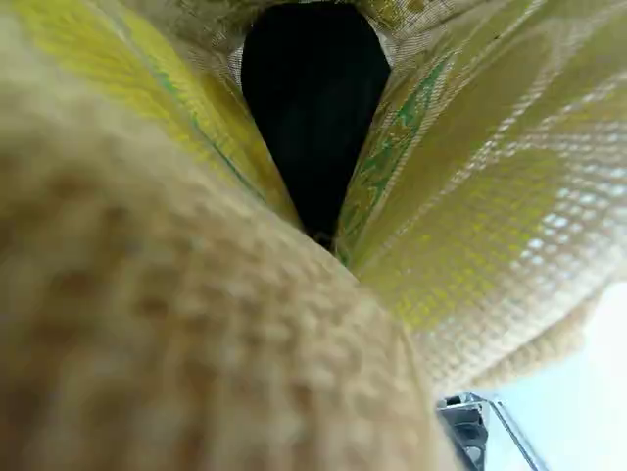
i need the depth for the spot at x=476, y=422 Close to 0.442m.
